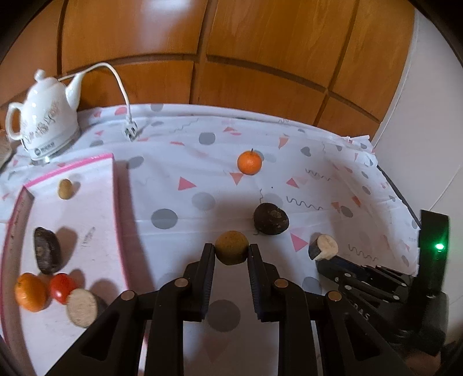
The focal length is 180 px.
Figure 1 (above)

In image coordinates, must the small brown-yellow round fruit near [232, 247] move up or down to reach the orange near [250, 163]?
up
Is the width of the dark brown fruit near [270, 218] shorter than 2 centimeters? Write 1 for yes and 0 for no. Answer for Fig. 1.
0
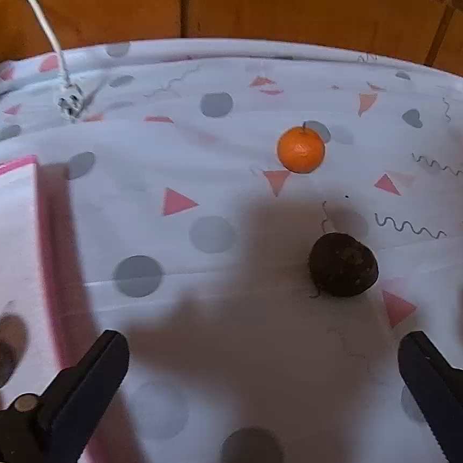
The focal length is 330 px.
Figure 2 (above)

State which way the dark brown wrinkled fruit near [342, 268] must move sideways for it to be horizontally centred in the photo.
left
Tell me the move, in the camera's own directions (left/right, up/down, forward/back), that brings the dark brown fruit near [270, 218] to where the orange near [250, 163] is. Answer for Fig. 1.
1.7 centimeters left, 8.0 centimeters up and 6.7 centimeters forward
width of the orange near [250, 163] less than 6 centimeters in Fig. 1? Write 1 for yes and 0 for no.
1
